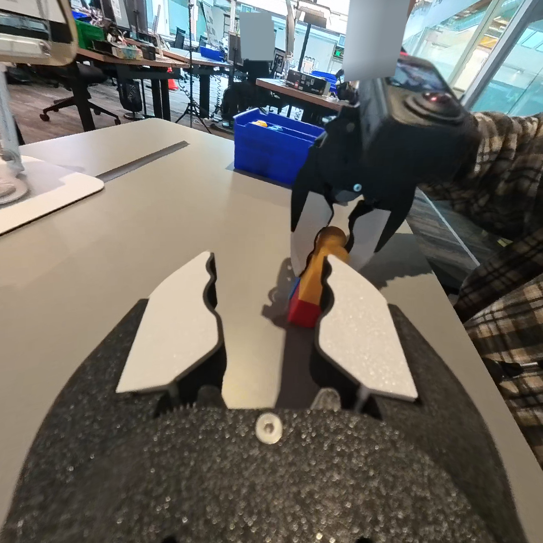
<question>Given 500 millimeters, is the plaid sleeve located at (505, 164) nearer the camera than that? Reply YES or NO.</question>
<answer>YES</answer>
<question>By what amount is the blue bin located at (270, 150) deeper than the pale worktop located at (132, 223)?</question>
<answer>183 millimeters</answer>
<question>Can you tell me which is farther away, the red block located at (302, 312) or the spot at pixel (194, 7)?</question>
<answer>the spot at pixel (194, 7)</answer>
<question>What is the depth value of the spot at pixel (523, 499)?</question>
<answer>177 millimeters</answer>
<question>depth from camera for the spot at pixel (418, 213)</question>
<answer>2805 millimeters</answer>
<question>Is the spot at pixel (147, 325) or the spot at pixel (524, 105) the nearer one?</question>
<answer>the spot at pixel (147, 325)</answer>
